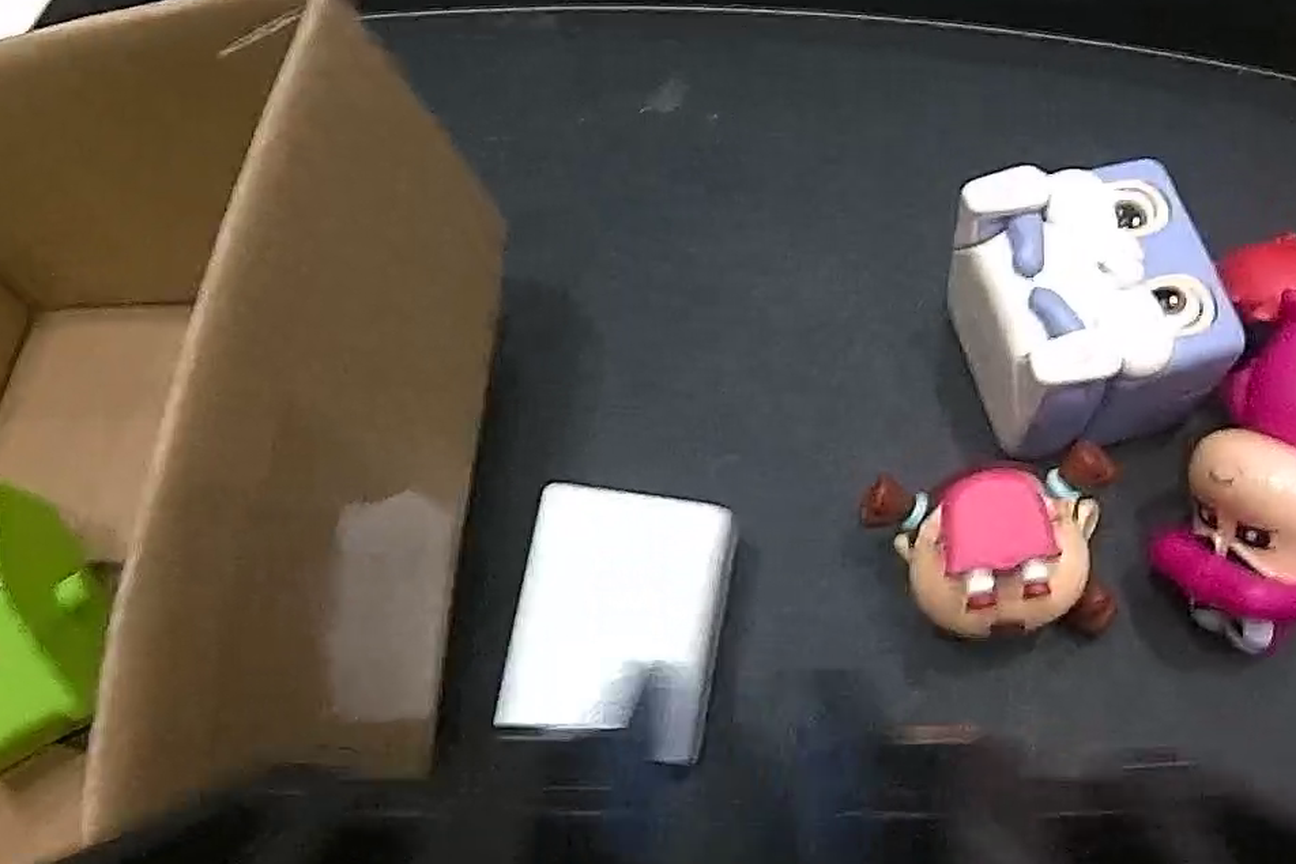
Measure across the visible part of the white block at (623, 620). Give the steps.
True span ≈ 3.8 cm
Opposite edges: (519, 600), (719, 640)
Span in pixels = √((719 - 519)² + (640 - 600)²) = 204 px
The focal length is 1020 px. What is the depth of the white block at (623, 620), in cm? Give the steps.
Distance = focal length · true span / span in pixels = 1020 · 3.8 / 204 = 19.0 cm
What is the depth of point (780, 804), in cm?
18.4
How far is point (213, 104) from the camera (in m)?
0.165
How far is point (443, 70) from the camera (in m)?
0.259
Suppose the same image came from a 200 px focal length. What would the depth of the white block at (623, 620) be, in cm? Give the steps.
Distance = focal length · true span / span in pixels = 200 · 3.8 / 204 = 3.7 cm
